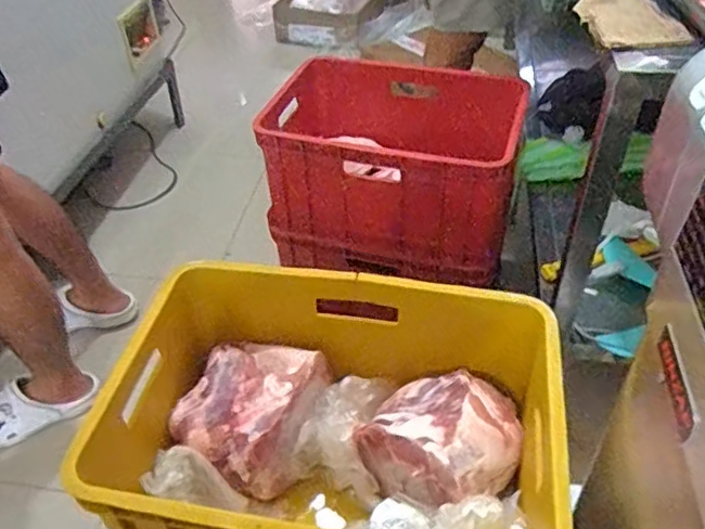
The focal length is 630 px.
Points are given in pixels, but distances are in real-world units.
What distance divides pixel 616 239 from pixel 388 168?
45.2 centimetres

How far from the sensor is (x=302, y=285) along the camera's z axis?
34.12 inches

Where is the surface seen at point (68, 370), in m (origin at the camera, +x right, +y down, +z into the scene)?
(-0.608, 0.227, 1.338)

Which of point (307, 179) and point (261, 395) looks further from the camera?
point (307, 179)

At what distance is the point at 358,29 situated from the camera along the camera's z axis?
278.6 cm

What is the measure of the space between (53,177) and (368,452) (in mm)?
1286

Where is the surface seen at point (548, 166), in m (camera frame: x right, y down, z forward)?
(0.453, -0.227, 1.461)

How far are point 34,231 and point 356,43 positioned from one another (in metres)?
1.794

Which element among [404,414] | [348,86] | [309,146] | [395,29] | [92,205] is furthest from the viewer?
[395,29]

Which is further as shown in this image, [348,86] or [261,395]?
[348,86]

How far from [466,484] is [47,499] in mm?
958

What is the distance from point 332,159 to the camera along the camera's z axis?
1289mm

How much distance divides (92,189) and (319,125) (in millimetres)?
994

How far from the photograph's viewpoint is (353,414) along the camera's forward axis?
2.744 ft

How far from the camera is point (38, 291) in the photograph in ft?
3.976

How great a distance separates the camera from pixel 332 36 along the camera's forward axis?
8.983 feet

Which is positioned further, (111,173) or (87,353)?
(111,173)

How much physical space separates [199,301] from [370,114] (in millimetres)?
777

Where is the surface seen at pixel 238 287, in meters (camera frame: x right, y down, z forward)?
(-0.161, 0.033, 0.881)

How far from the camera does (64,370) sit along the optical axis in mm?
1337

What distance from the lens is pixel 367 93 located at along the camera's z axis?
147.4cm

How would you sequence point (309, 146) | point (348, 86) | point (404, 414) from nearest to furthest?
point (404, 414), point (309, 146), point (348, 86)

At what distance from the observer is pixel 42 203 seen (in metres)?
1.366
